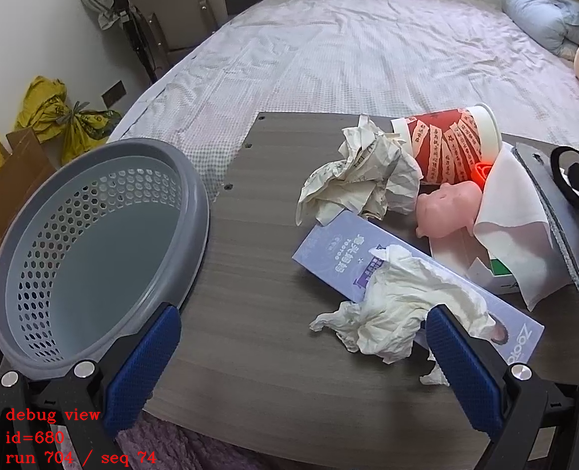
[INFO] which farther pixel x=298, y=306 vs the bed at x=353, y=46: The bed at x=353, y=46
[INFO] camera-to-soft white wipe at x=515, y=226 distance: 6.1 inches
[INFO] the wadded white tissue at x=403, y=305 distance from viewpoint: 5.4 inches
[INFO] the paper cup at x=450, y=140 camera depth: 7.4 inches
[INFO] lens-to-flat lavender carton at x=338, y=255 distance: 6.8 inches
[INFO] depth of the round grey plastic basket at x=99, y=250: 14.5 inches
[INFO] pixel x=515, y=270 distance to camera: 6.0 inches
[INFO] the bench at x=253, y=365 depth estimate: 7.0 inches
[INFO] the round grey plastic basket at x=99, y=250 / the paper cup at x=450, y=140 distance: 16.9 inches
